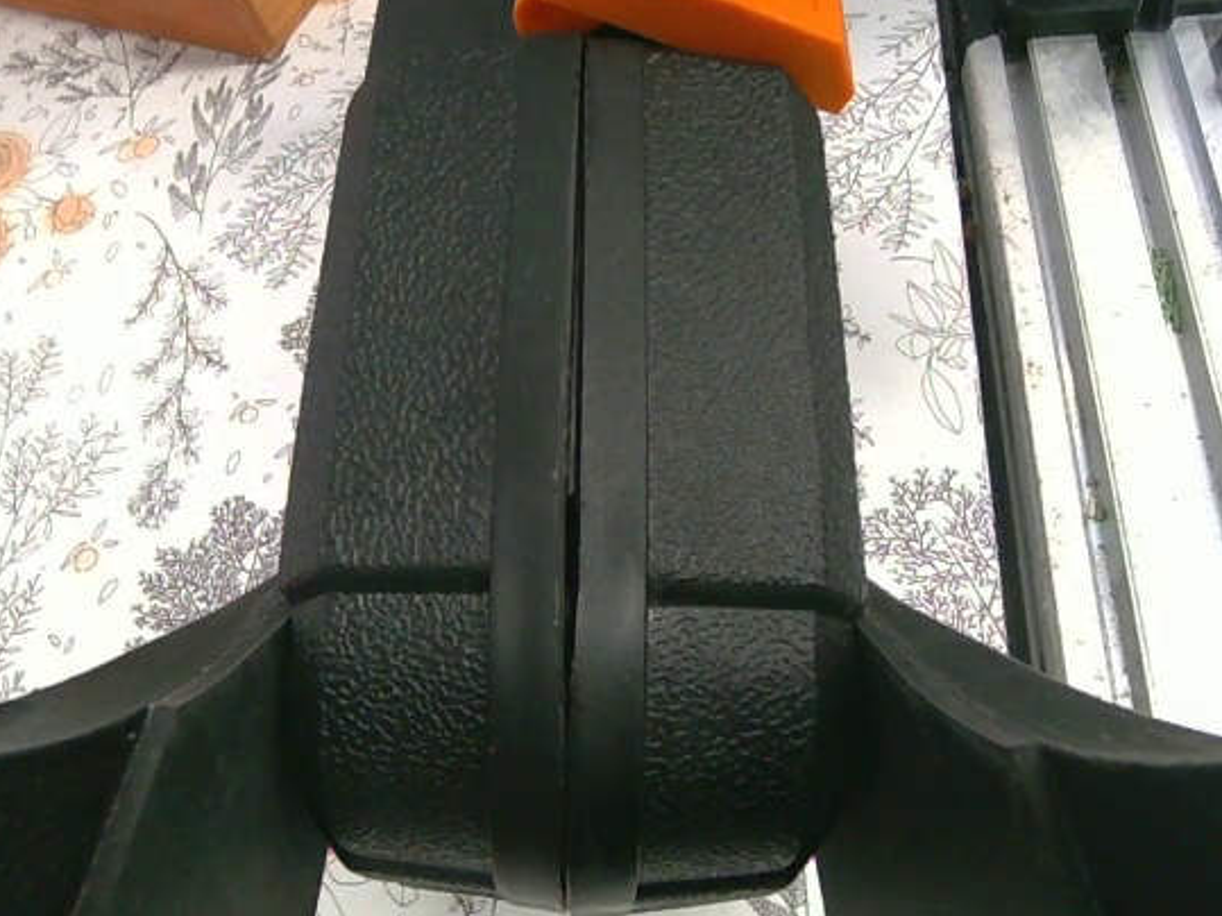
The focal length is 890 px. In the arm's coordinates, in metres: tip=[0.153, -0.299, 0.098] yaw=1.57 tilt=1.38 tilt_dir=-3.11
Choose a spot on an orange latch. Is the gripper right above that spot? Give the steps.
Orange latch: pixel (774, 14)
Going straight down, the gripper lands at: (572, 549)
Gap right in the image ≈ 0.038 m
Gap up in the image ≈ 0.049 m
Image right, in the arm's axes = (cos(yaw), sin(yaw)) = (cos(1.57), sin(1.57)) = (0.001, 1.000)
Image up, in the arm's axes = (-sin(yaw), cos(yaw)) = (-1.000, 0.001)
Move = gap right × image right + gap up × image up = 0.038 × (0.001, 1.000) + 0.049 × (-1.000, 0.001) = (-0.049, 0.038) m
Goal = tip + move = (0.153, -0.299) + (-0.049, 0.038) = (0.104, -0.261) m
Length of the move = √((-0.049)² + 0.038²) = 0.062 m
Lined up (within 0.02 m)? 0.062 ≥ 0.02, so no
